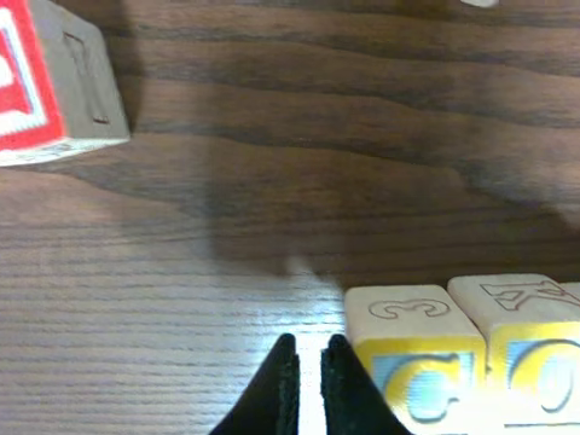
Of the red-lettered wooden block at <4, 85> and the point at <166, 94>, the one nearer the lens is the red-lettered wooden block at <4, 85>.
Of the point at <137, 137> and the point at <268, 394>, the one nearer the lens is the point at <268, 394>.
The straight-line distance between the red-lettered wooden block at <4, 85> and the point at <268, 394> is 7.8 cm.
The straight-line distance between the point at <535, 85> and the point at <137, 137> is 10.8 cm.
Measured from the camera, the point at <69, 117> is 8.3 cm away.
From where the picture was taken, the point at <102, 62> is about 10.2 cm away.
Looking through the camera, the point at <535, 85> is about 10.0 cm away.
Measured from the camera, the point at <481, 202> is 10.7 cm away.
